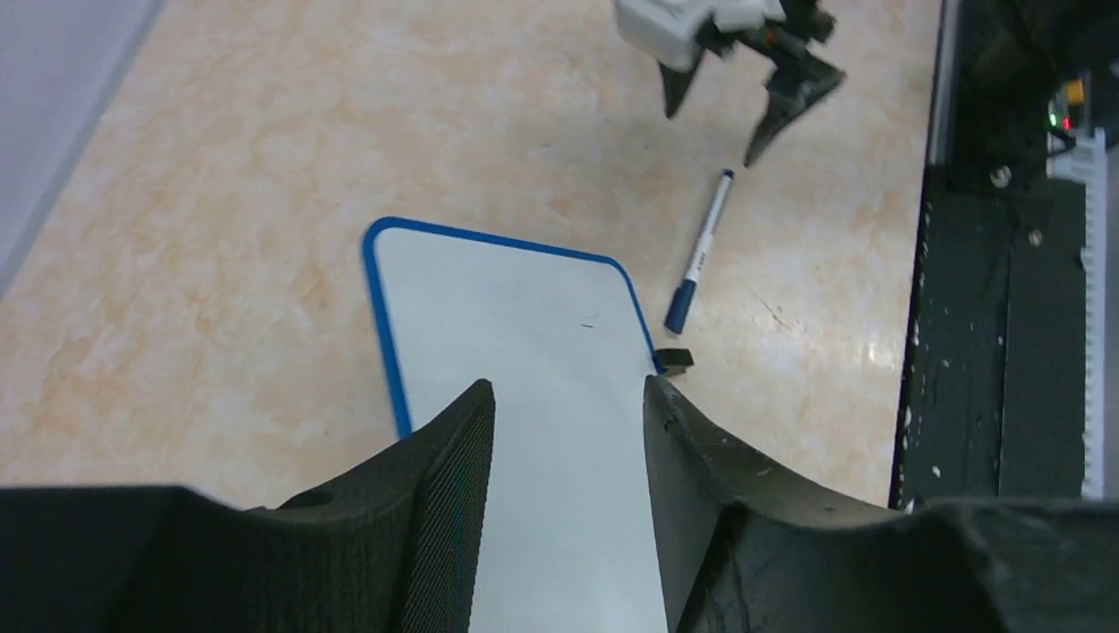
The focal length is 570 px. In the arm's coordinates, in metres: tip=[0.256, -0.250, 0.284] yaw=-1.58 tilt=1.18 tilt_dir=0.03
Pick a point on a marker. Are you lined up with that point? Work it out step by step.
Marker: pixel (681, 300)
Going straight down, the gripper lands at: (598, 448)
Error right in the image ~ 0.060 m
Error up in the image ~ 0.115 m
Image right, in the arm's axes = (cos(yaw), sin(yaw)) = (cos(-1.58), sin(-1.58)) = (-0.009, -1.000)
Image up, in the arm's axes = (-sin(yaw), cos(yaw)) = (1.000, -0.009)
Move = error right * image right + error up * image up = 0.060 * (-0.009, -1.000) + 0.115 * (1.000, -0.009) = (0.114, -0.061) m
Goal = tip + move = (0.256, -0.250) + (0.114, -0.061) = (0.370, -0.311) m
Distance to move = sqrt(0.114**2 + (-0.061)**2) = 0.129 m
Lined up (within 0.02 m)? 0.129 >= 0.02, so no
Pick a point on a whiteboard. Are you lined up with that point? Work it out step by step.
Whiteboard: pixel (503, 310)
Going straight down, the gripper lands at: (598, 448)
Error right in the image ~ -0.048 m
Error up in the image ~ 0.069 m
Image right, in the arm's axes = (cos(yaw), sin(yaw)) = (cos(-1.58), sin(-1.58)) = (-0.009, -1.000)
Image up, in the arm's axes = (-sin(yaw), cos(yaw)) = (1.000, -0.009)
Move = error right * image right + error up * image up = -0.048 * (-0.009, -1.000) + 0.069 * (1.000, -0.009) = (0.069, 0.047) m
Goal = tip + move = (0.256, -0.250) + (0.069, 0.047) = (0.325, -0.203) m
Distance to move = sqrt(0.069**2 + 0.047**2) = 0.083 m
Lined up (within 0.02 m)? 0.083 >= 0.02, so no
